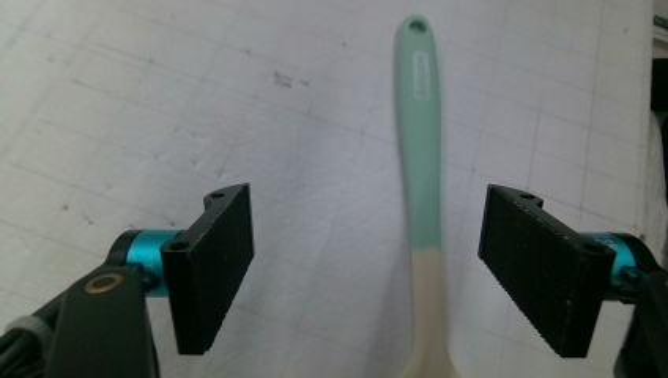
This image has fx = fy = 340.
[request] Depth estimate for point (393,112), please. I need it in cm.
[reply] 14.6 cm
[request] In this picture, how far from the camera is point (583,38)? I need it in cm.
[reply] 16.8 cm
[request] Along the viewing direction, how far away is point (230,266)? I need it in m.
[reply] 0.084 m
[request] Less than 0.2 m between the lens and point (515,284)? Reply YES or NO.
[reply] YES
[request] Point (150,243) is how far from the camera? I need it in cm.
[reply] 7.3 cm
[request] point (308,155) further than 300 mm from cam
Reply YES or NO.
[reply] NO
